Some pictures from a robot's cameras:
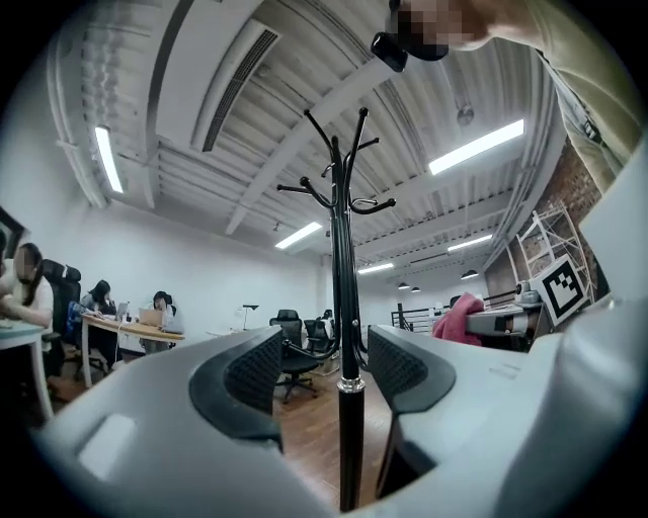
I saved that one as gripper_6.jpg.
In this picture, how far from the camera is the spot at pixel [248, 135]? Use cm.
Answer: 139 cm, roughly.
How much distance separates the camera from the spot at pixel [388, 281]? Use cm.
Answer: I'd estimate 506 cm.
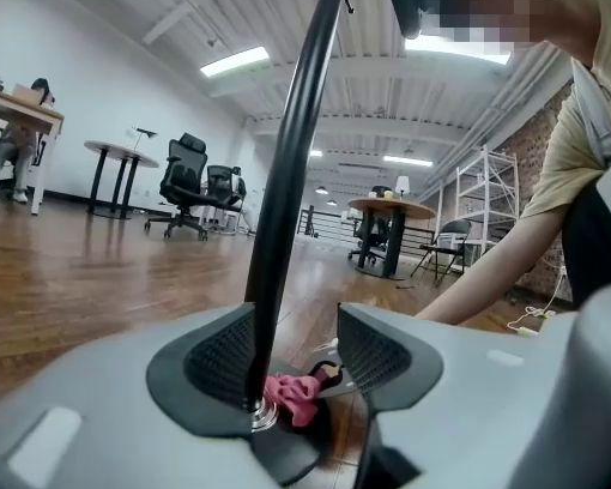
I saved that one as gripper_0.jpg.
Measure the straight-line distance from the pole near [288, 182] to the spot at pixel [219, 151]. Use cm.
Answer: About 432 cm, straight-line.
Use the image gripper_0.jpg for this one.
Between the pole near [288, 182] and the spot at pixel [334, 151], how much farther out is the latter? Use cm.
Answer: The spot at pixel [334, 151] is 480 cm farther back.
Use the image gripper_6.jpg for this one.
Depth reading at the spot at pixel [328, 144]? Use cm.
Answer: Approximately 43 cm.
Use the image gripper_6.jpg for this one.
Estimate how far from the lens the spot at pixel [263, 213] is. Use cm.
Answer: Roughly 278 cm.
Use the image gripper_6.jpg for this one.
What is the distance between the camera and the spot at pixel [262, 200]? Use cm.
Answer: Maybe 250 cm.
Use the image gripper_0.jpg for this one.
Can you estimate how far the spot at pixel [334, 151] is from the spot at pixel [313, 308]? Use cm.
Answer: The distance is about 532 cm.
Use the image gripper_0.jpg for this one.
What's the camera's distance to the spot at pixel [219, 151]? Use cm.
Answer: 350 cm.
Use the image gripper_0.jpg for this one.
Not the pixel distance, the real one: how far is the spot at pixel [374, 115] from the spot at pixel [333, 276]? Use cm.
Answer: Just about 356 cm.
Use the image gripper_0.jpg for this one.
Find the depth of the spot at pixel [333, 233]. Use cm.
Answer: 476 cm, roughly.
